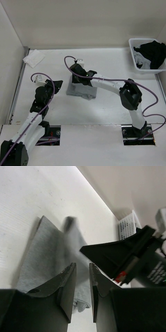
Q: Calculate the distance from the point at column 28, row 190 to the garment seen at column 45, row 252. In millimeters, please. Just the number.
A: 147
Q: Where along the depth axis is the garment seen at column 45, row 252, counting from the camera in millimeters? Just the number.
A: 312
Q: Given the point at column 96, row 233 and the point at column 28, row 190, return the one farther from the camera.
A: point at column 96, row 233
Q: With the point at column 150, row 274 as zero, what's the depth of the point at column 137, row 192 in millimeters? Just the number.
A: 467
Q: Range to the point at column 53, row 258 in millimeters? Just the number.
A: 329
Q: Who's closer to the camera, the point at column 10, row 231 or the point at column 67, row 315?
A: point at column 67, row 315
